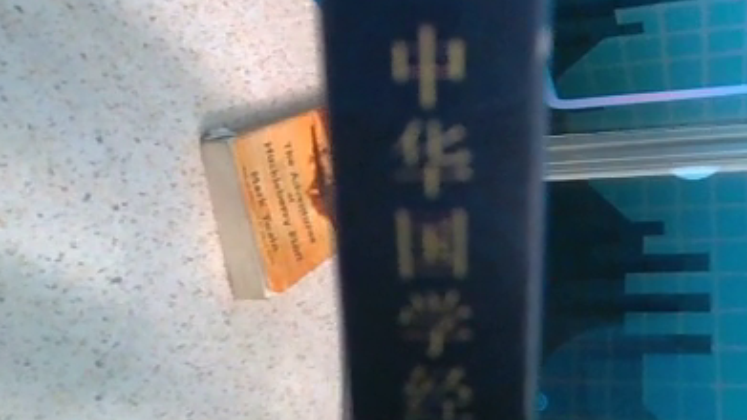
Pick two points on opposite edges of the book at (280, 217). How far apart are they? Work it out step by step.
True size: about 10.7 cm
Edge pixels: (262, 127), (294, 282)
Size in pixels = sqrt((294 - 262)^2 + (282 - 127)^2) = 158 px
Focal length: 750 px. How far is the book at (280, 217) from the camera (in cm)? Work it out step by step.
Distance from the camera = focal length * true size / size in pixels = 750 * 10.7 / 158 = 50.8 cm
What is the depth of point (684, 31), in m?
0.65
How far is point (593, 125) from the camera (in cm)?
80.6
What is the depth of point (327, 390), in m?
0.61
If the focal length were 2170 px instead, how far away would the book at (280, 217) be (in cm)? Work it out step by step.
Distance from the camera = focal length * true size / size in pixels = 2170 * 10.7 / 158 = 147.0 cm
